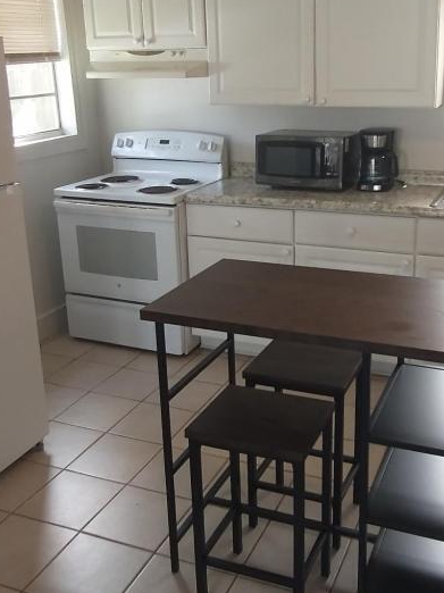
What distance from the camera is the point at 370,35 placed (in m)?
3.06

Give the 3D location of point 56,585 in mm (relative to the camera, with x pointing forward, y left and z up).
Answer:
(2204, 512, -894)

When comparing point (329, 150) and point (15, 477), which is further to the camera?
point (329, 150)

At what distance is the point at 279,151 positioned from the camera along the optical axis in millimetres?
3390

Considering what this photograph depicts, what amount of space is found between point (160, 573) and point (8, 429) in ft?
2.90

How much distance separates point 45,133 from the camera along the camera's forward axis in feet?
12.8

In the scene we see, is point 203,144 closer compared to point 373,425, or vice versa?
point 373,425

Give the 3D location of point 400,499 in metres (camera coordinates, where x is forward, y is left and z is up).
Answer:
(1.92, -0.50, -0.57)

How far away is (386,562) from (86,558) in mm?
967

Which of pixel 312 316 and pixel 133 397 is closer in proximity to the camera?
pixel 312 316

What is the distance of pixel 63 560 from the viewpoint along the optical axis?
2307mm

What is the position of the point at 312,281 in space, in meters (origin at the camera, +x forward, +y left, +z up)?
(2.15, -0.29, 0.05)

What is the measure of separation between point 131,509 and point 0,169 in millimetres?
1326

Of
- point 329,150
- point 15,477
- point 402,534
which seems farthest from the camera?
point 329,150

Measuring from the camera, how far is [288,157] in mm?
3373

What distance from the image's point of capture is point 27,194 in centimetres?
373

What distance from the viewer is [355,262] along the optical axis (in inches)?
127

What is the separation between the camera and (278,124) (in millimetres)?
3726

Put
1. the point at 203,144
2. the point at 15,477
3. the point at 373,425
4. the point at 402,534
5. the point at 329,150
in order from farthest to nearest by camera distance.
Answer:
the point at 203,144, the point at 329,150, the point at 15,477, the point at 402,534, the point at 373,425

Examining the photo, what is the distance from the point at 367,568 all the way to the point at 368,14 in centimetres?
236

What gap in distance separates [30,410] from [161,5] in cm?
212

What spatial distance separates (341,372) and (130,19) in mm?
2378

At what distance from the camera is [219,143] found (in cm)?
382
